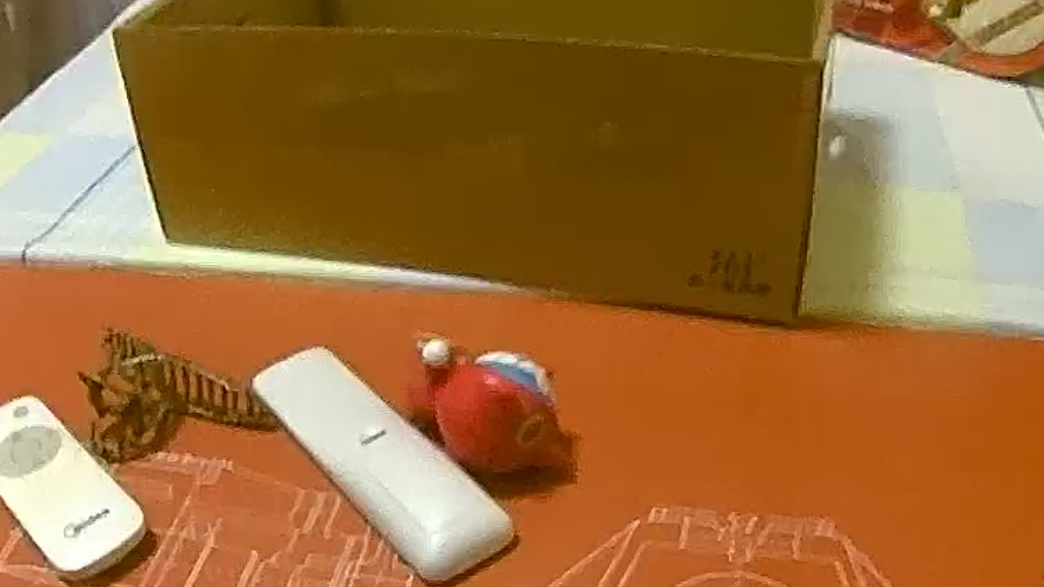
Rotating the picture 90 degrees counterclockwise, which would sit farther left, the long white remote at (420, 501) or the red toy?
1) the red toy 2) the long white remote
1

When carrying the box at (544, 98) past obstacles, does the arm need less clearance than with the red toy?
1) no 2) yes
1

